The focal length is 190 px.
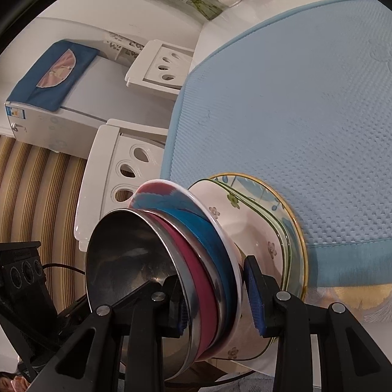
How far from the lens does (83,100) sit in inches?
30.84

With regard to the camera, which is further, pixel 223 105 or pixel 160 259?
pixel 223 105

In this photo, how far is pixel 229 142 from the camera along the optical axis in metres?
0.26

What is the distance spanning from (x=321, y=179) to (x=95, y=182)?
44.1 centimetres

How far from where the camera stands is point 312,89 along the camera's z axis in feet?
0.55

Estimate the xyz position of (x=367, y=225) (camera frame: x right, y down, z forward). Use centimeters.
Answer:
(14.1, 2.1, 10.4)

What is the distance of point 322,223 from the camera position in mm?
138

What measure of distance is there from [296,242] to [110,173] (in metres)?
0.43

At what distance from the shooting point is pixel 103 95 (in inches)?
34.09

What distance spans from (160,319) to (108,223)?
0.10 metres

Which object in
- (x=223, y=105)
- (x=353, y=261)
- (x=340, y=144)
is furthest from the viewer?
(x=223, y=105)

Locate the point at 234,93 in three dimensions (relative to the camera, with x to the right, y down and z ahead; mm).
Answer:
(59, -175, 276)

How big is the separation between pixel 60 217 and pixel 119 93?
0.96m

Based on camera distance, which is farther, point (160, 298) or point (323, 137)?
point (323, 137)

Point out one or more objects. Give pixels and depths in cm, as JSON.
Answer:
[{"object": "blue bowl", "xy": [213, 237], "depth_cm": 11.0}, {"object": "floral bowl", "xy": [261, 241], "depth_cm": 15.5}, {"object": "magenta bowl", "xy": [201, 271], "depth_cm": 9.3}, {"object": "gold-rimmed plate", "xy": [292, 217], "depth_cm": 13.9}]

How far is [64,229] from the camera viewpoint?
1132mm

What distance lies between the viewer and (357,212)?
113mm

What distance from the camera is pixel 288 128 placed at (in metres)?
0.18
